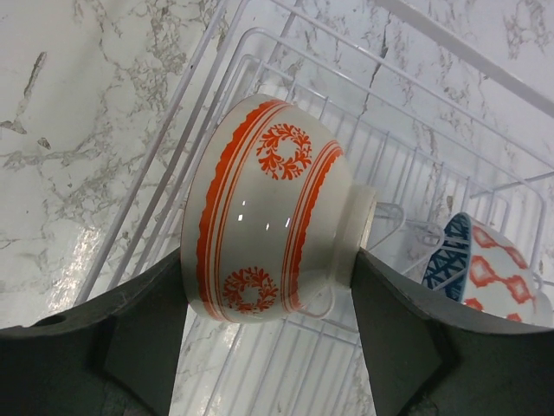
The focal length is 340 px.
Which lies at a shorter distance from the camera: the orange-red floral bowl @ (268,208) or the surface at (130,105)?
Answer: The orange-red floral bowl @ (268,208)
What's the distance from my viewpoint to the surface at (543,315)?
Answer: ~18.4 centimeters
Is the distance from the camera to the surface at (447,172) greater than the distance to the surface at (331,266)?
Answer: Yes
How far does the surface at (289,258) lie from the point of view of this shot?
Answer: ~12.6 centimeters
